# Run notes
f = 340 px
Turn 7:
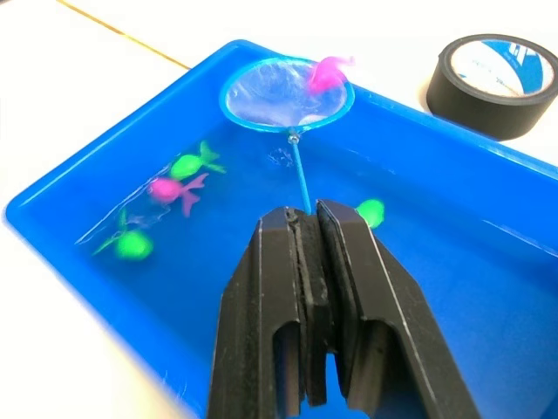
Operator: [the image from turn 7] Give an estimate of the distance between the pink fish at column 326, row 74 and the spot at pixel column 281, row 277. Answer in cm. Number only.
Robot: 16.7
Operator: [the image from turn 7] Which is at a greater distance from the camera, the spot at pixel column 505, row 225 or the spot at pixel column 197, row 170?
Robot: spot at pixel column 197, row 170
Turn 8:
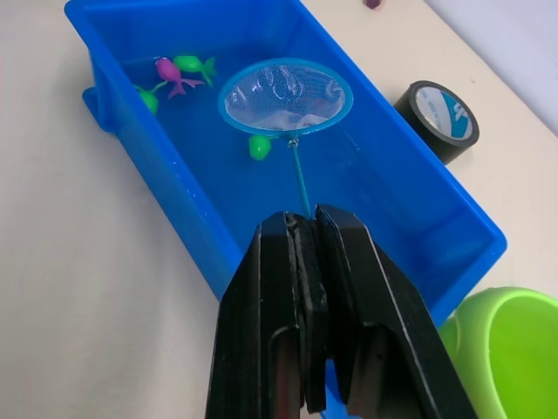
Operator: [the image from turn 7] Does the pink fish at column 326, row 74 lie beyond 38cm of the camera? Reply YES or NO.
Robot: NO
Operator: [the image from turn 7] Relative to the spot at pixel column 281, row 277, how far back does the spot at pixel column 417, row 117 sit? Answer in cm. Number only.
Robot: 14.1
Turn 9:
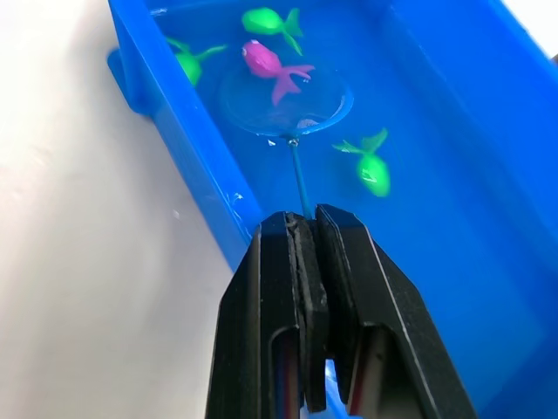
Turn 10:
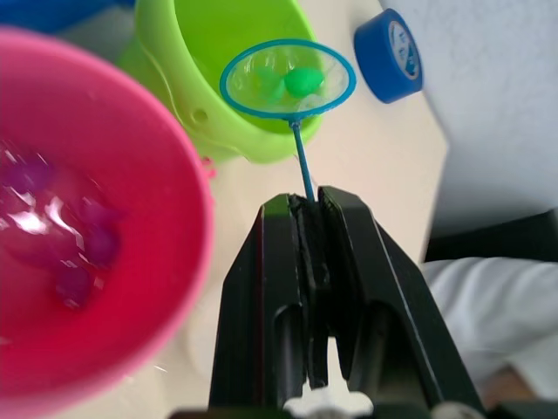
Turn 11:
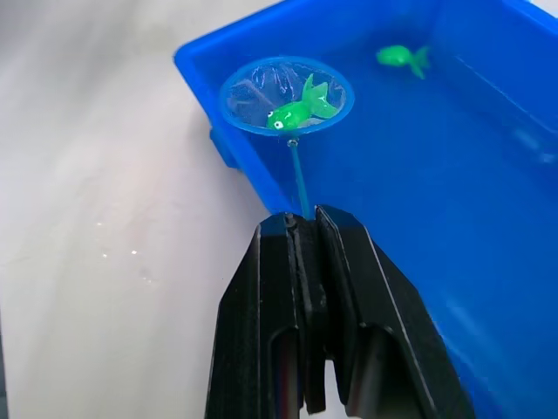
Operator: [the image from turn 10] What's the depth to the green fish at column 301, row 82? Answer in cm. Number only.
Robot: 18.2
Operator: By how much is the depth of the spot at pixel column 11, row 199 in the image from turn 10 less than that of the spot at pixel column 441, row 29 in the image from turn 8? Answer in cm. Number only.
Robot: 39.2
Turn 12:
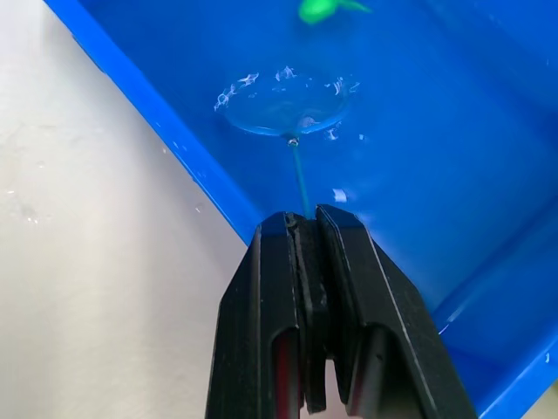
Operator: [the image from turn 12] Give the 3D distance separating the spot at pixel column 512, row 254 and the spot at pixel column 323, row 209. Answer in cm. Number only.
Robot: 13.0
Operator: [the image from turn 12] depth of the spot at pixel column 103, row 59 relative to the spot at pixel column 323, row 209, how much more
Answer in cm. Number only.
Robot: 4.3
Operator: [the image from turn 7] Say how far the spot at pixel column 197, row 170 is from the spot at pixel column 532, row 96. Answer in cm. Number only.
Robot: 25.4
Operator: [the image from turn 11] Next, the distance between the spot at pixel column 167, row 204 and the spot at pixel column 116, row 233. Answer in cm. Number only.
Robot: 4.1
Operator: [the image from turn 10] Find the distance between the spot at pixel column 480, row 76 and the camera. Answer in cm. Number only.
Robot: 60.8
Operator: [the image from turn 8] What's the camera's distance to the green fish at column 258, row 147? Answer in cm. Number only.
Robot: 25.1
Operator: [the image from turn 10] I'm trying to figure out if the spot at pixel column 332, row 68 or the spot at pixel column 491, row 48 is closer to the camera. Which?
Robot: spot at pixel column 332, row 68
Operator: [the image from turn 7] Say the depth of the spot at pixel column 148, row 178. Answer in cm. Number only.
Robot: 24.2
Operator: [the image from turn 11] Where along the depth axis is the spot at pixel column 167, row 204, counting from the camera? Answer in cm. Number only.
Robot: 24.3
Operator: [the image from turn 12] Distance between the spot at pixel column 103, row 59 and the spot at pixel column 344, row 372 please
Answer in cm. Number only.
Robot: 13.3
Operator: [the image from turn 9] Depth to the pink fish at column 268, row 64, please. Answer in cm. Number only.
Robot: 17.9
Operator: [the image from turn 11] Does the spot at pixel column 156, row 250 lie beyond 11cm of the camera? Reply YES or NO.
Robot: YES
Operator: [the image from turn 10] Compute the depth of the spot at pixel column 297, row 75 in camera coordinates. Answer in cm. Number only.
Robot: 18.3
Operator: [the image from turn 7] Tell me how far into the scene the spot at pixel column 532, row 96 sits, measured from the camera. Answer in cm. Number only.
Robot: 24.9
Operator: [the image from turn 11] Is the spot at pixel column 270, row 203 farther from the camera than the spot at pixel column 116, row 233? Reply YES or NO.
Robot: NO
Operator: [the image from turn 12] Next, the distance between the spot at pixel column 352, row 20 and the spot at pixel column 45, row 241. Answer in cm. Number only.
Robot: 20.8
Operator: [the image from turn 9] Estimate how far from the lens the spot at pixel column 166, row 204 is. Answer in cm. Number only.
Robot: 16.8
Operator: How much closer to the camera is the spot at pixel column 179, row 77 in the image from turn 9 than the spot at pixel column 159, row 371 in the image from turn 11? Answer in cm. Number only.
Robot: 7.3
